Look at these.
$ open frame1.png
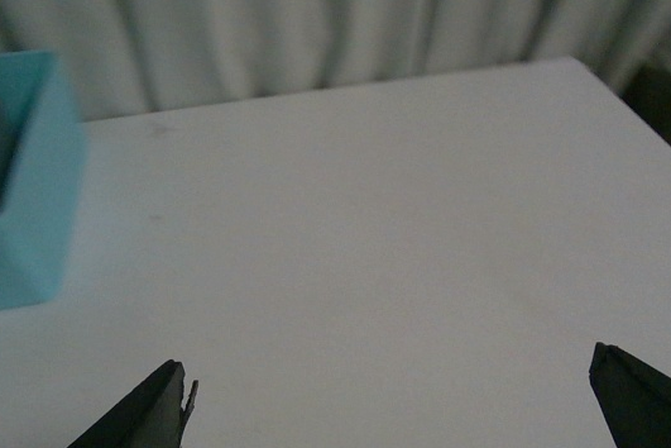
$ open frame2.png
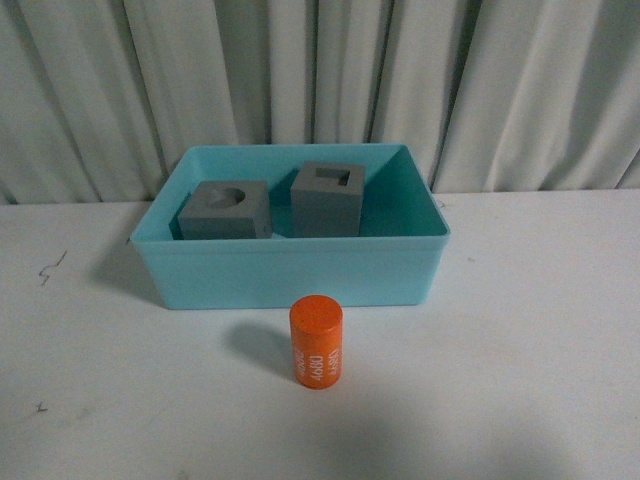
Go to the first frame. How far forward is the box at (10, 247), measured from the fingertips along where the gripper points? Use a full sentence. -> Ignoring sideways offset, the box at (10, 247) is ahead of the fingertips along the approach axis by 23.7 cm.
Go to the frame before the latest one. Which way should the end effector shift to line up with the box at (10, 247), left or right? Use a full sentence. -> To bring the tool in line with the box at (10, 247), nudge it left.
